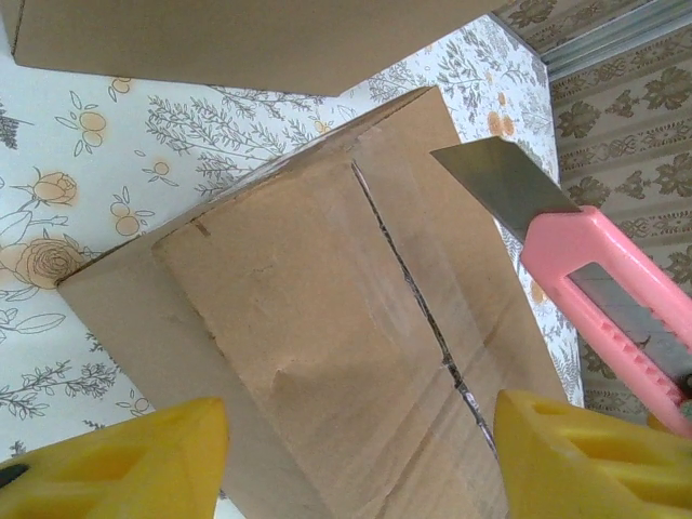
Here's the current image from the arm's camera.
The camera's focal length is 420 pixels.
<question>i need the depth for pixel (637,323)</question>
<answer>109 millimeters</answer>
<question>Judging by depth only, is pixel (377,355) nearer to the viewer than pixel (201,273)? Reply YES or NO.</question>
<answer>NO</answer>
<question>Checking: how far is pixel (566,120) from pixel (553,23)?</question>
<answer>171 millimeters</answer>
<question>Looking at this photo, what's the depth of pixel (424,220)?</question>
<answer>159 millimeters</answer>
